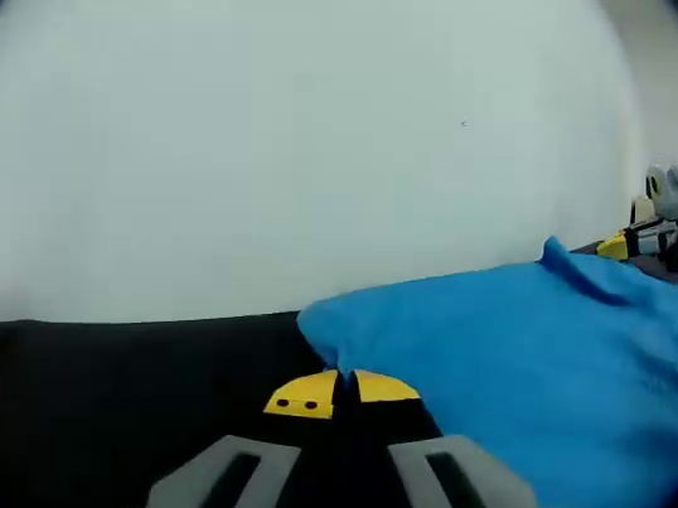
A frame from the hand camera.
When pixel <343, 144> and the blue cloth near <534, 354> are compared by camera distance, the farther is pixel <343, 144>.
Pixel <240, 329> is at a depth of 18.7 cm.
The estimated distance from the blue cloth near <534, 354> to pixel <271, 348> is 17.4 cm.
